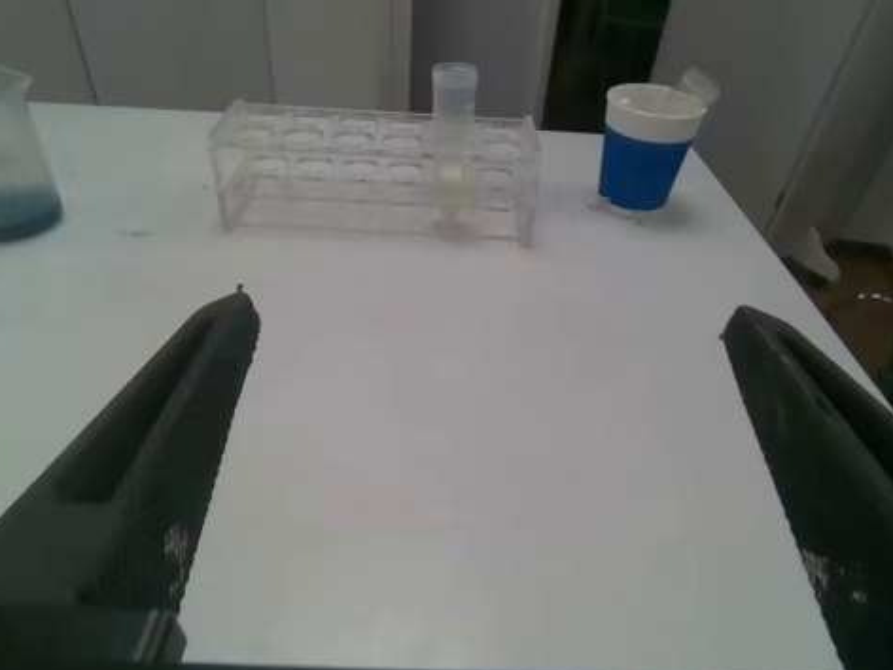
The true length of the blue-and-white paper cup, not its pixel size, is 3.9 in.
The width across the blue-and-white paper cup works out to 2.5 in.
